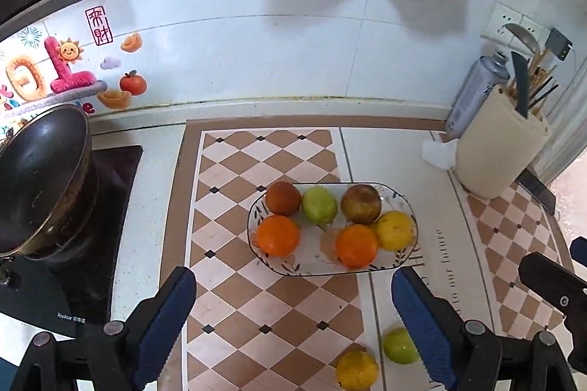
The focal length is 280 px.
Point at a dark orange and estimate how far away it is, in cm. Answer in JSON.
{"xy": [355, 247], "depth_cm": 39.0}
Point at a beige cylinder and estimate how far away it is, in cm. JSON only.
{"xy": [496, 147], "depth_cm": 41.8}
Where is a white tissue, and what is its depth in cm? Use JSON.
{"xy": [440, 155], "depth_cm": 55.2}
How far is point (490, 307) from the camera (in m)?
0.386
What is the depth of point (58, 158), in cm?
40.9
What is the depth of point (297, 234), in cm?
40.8
